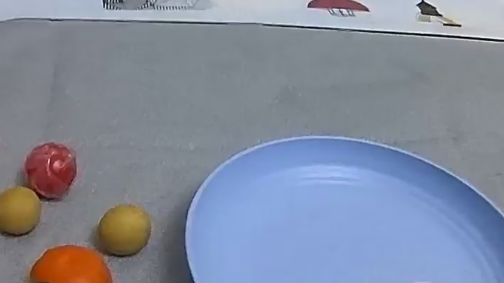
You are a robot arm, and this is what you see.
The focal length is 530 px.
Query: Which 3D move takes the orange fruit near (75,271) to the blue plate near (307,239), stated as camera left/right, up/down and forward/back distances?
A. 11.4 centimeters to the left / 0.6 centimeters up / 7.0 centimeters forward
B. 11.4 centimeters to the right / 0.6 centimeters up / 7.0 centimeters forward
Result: B. 11.4 centimeters to the right / 0.6 centimeters up / 7.0 centimeters forward
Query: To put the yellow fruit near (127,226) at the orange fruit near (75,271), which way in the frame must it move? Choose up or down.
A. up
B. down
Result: B. down
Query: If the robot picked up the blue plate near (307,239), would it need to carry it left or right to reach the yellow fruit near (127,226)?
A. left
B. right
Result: A. left
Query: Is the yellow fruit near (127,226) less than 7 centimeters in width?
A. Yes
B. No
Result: A. Yes
